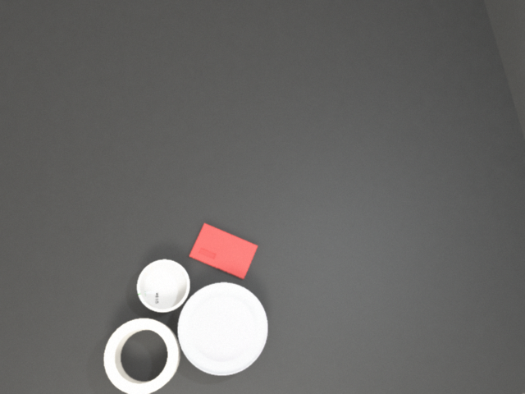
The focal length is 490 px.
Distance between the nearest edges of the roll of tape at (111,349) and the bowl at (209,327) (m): 0.004 m
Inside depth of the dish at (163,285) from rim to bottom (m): 0.031 m
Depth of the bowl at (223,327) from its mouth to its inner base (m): 0.031 m
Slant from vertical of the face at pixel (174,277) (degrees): 90°
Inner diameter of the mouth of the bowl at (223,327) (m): 0.131 m
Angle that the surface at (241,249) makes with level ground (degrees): 0°
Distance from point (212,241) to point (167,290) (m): 0.105 m
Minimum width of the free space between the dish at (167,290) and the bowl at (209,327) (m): 0.006 m
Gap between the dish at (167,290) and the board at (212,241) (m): 0.025 m
